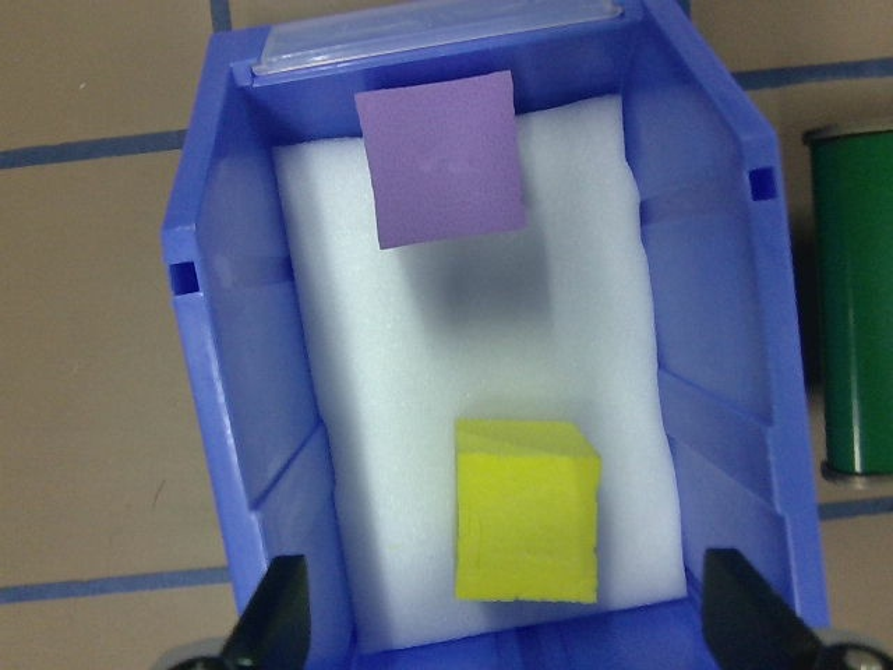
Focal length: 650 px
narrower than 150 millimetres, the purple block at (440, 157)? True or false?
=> true
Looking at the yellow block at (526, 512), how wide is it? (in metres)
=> About 0.058 metres across.
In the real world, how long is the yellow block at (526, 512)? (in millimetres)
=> Probably 81 millimetres.
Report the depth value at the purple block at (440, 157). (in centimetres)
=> It's roughly 25.2 centimetres from the lens.
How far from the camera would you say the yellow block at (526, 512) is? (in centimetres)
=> That's 26.5 centimetres.
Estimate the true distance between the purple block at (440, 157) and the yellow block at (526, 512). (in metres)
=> I get 0.147 metres.
